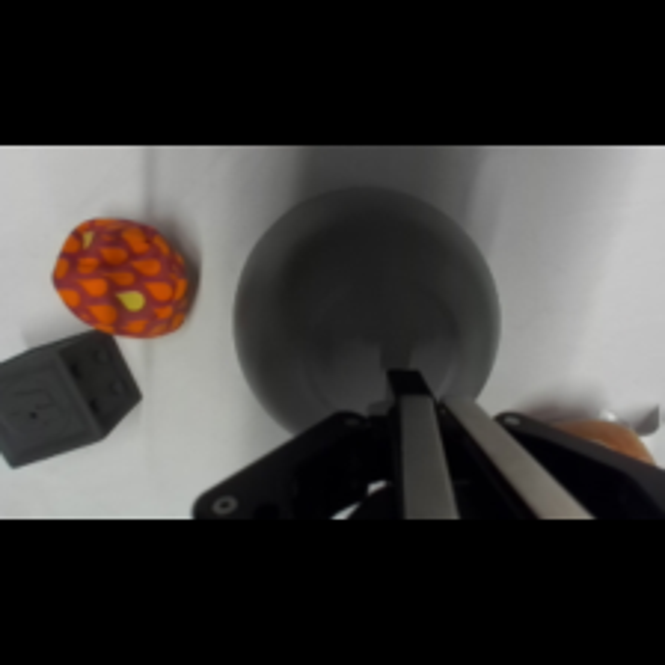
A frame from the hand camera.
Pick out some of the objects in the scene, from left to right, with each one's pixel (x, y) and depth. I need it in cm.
1. dark gray block: [66, 396]; 19.6 cm
2. orange patterned ball: [120, 277]; 18.5 cm
3. dark gray bowl: [351, 286]; 18.2 cm

